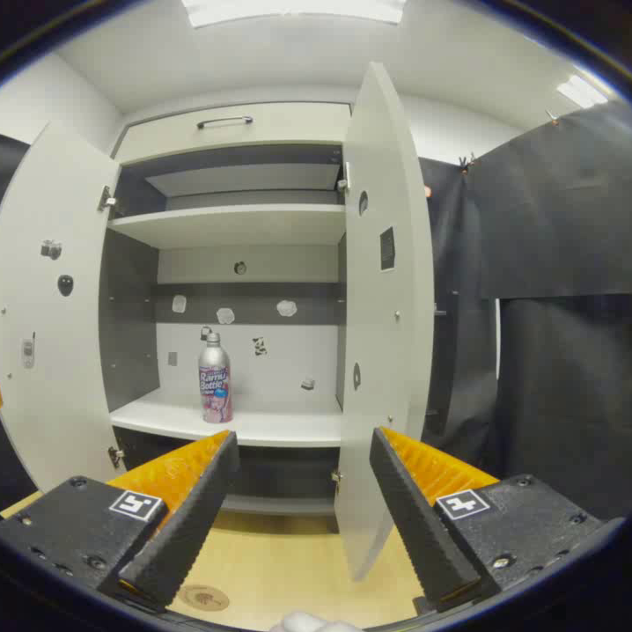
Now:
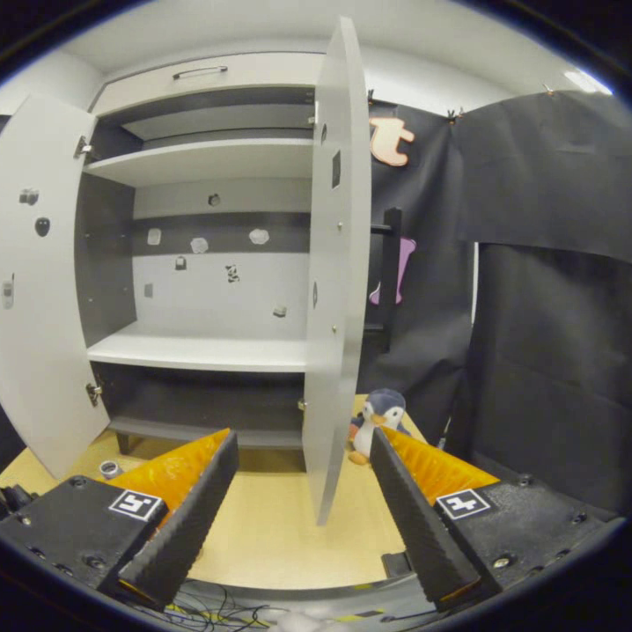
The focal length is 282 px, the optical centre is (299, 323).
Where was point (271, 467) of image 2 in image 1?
[300, 530]
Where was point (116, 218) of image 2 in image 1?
[140, 281]
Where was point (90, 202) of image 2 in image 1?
[114, 262]
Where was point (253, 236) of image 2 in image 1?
[280, 307]
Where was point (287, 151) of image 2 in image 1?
[316, 218]
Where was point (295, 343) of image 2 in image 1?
[326, 417]
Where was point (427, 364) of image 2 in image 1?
[455, 424]
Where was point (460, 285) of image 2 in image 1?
[484, 343]
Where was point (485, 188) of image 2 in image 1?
[503, 241]
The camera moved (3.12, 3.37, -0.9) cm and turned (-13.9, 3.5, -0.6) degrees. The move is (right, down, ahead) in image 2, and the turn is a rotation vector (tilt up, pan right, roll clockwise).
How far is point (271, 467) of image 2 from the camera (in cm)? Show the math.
In image 1: (300, 530)
Lens distortion: too large to triangulate
Depth ≈ 60.5 cm
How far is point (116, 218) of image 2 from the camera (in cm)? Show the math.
In image 1: (140, 281)
Lens distortion: too large to triangulate
Depth ≈ 54.7 cm
